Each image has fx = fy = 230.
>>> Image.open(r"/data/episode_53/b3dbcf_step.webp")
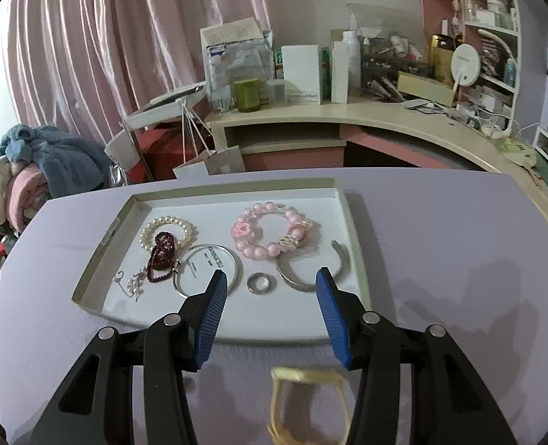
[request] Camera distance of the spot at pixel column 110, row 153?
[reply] ~0.526 m
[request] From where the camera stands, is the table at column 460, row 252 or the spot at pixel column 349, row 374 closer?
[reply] The spot at pixel column 349, row 374
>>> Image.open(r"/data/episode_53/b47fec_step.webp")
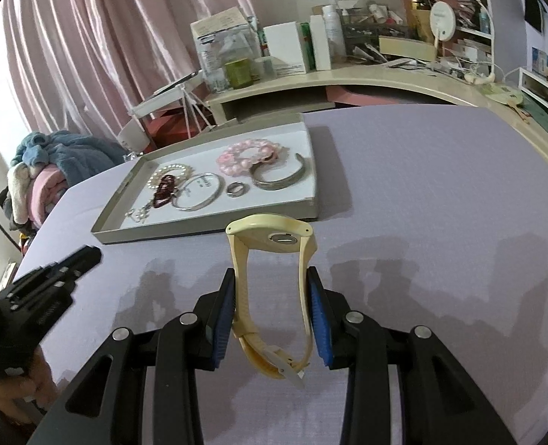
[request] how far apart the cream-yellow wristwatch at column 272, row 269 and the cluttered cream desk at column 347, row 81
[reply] ~0.604 m
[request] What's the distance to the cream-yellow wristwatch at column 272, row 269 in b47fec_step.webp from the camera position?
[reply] ~0.184 m
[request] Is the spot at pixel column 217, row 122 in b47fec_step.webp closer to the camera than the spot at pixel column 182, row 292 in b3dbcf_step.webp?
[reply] No
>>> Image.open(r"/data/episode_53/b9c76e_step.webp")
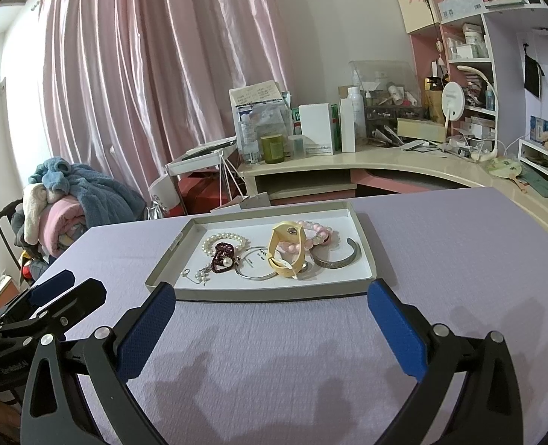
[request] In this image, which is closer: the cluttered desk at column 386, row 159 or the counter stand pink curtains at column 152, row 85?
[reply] The cluttered desk
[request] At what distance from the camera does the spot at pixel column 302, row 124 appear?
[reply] ~0.773 m
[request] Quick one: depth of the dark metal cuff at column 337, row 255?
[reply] ~0.312 m
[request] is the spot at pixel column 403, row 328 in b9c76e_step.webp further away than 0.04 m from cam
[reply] Yes
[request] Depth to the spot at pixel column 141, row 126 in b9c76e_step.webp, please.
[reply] ~0.997 m
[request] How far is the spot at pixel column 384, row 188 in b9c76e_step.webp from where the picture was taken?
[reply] ~0.696 m
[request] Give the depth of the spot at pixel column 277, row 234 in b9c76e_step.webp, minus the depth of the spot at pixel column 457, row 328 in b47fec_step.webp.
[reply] 0.222 m
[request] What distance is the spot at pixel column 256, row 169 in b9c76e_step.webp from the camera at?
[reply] ~0.765 m
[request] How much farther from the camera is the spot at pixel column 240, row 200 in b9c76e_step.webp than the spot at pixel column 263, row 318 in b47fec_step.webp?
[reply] 0.627 m
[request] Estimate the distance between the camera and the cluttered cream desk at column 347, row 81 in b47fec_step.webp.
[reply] ~0.545 m
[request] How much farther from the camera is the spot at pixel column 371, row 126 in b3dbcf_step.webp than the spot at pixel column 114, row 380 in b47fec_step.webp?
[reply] 0.536 m
